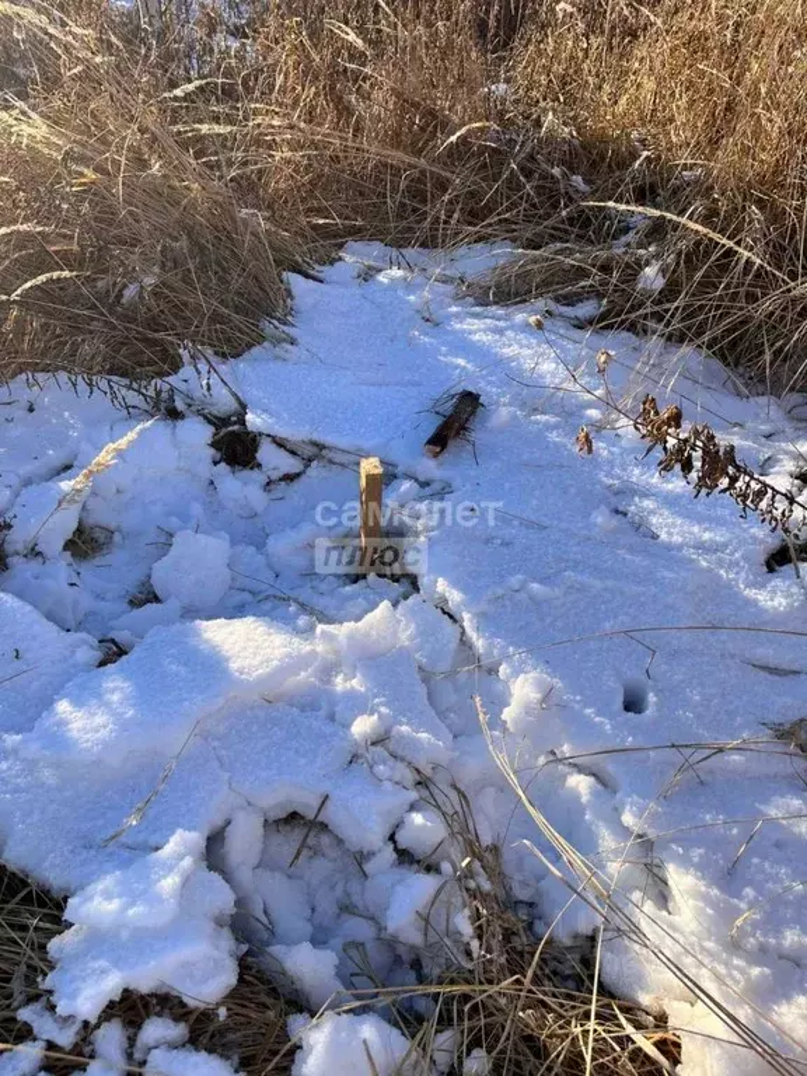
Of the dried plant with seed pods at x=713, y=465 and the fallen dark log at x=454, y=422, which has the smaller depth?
The dried plant with seed pods
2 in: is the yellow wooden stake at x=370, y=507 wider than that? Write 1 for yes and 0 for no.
0
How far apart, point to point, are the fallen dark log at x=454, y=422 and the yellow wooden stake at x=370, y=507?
Approximately 34.0 cm
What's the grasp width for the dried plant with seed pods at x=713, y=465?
Approximately 9.8 cm
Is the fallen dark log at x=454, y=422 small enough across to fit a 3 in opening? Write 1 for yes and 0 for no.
1
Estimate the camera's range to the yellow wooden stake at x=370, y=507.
Approximately 218.8 cm
